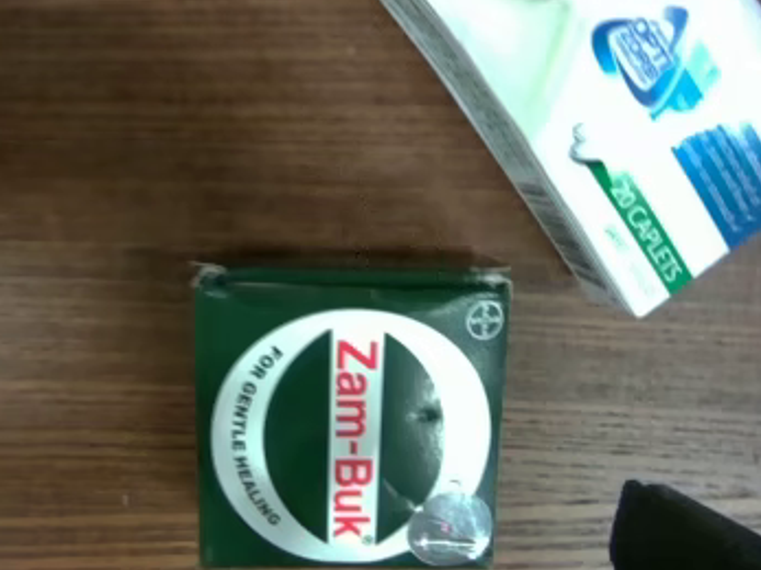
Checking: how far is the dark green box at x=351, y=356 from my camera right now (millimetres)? 134 millimetres.
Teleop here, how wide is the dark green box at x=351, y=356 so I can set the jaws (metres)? Approximately 0.059 metres.
